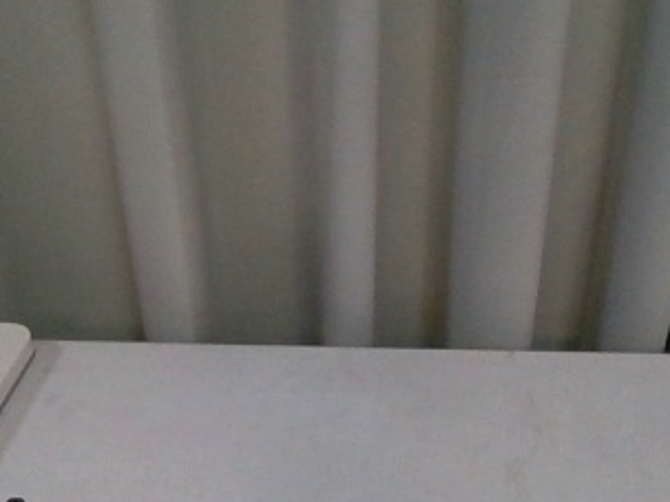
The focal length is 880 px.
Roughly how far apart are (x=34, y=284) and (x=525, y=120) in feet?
1.224

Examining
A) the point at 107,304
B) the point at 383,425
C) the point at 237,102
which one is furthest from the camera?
the point at 107,304

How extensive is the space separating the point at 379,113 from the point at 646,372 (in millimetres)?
241

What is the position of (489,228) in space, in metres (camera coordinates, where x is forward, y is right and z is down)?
(0.575, 0.099, -0.013)

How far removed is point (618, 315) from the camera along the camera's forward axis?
1.973 feet

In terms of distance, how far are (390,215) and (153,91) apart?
0.174 m

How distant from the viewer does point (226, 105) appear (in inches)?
22.98

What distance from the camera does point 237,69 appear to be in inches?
22.53

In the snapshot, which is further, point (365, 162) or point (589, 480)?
point (365, 162)

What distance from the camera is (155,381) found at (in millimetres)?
566

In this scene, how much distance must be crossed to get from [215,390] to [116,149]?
0.567 feet

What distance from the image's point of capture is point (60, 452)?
1.626 ft

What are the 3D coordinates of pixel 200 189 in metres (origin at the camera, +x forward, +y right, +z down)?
(0.611, -0.093, -0.042)

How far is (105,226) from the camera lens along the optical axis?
0.627 meters

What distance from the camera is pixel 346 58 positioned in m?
0.541

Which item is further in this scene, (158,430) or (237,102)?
(237,102)

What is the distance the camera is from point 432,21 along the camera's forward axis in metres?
0.548

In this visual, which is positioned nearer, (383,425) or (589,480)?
(589,480)

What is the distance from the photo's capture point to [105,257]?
2.096 ft

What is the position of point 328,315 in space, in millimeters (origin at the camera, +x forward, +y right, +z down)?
(635, -5, 47)

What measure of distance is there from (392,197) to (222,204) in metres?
0.119

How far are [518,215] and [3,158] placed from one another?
349mm

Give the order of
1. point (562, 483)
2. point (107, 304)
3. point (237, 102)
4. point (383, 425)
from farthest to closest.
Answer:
point (107, 304) → point (237, 102) → point (383, 425) → point (562, 483)
